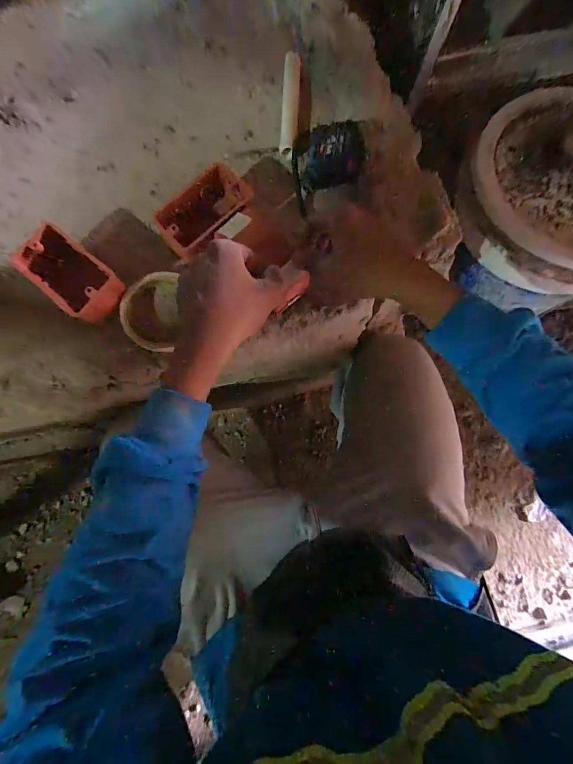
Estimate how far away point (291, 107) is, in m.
0.422
